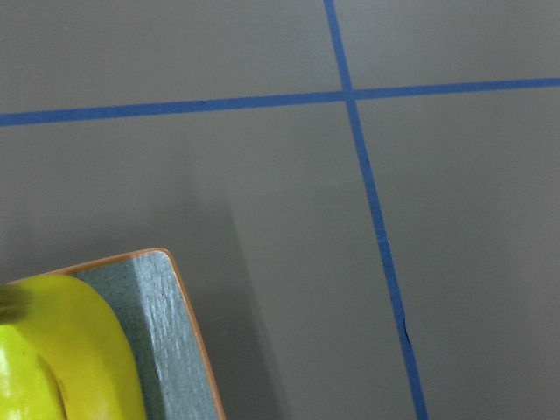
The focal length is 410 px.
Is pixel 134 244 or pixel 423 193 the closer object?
pixel 134 244

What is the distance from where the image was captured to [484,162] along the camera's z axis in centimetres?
40.3

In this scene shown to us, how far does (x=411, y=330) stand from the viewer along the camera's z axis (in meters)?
0.350

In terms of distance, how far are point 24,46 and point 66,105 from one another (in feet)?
0.192

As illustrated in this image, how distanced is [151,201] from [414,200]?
232 mm

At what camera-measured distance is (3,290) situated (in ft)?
0.602

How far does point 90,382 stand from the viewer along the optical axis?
222 mm

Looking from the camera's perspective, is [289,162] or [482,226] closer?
[289,162]

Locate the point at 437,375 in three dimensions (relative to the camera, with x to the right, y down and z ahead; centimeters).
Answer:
(13.4, 14.1, 34.7)

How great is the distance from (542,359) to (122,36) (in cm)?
47.4

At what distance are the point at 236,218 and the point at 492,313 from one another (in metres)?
0.249

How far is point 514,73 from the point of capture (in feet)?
1.428

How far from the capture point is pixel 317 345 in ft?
1.080

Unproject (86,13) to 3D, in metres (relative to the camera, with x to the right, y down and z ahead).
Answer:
(-0.163, -0.166, 0.339)

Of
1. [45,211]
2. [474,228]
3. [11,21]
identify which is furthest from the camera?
[474,228]

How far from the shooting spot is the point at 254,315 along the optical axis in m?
0.323

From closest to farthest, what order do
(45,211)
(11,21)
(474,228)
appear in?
1. (45,211)
2. (11,21)
3. (474,228)

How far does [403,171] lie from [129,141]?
0.244 meters

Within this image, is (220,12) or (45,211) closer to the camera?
(45,211)

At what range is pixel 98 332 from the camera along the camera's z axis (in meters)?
0.223

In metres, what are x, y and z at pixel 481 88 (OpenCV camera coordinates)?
(0.209, -0.128, 0.420)

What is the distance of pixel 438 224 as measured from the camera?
1.237 feet

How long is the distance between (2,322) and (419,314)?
30.4 centimetres
